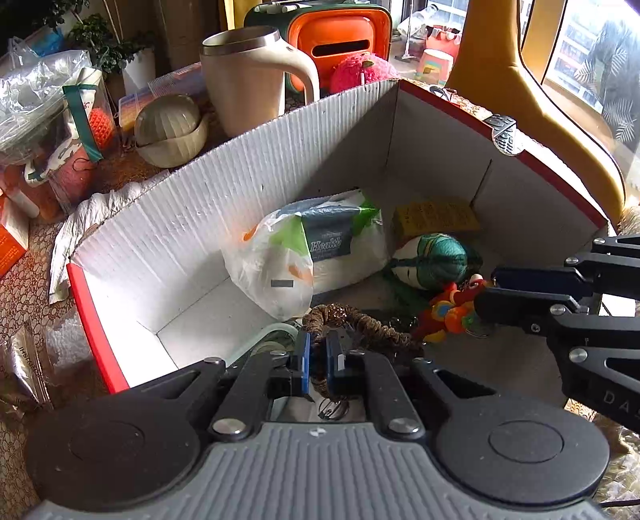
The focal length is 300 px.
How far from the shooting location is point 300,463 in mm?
48

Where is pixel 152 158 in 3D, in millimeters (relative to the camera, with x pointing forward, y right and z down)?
(285, -185, -121)

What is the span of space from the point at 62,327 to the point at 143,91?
39.5 cm

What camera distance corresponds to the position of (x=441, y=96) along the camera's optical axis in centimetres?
39.4

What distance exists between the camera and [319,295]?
8.56 inches

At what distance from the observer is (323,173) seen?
9.29 inches

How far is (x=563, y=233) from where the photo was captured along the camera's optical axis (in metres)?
0.170

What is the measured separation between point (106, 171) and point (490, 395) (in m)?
0.444

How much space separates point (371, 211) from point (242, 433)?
6.98 inches

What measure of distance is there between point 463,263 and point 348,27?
361 mm

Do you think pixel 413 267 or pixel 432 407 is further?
pixel 413 267

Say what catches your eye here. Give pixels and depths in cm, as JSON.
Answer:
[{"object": "orange case", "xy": [341, 41], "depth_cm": 32.8}, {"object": "cream mug", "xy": [247, 79], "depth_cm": 26.1}, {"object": "bowl", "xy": [171, 128], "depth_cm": 26.5}, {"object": "yellow pack", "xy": [437, 215], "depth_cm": 22.8}, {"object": "white corrugated box", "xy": [201, 223], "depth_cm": 18.2}, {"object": "green yarn ball", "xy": [437, 259], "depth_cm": 17.1}]

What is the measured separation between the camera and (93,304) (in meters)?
0.116

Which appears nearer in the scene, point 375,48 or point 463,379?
point 463,379

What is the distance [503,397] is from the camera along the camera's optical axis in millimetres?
63

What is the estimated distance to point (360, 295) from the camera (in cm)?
22.0

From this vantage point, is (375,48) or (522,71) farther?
(522,71)

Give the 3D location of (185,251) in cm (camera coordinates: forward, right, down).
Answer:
(18.6, -8.7, -1.0)
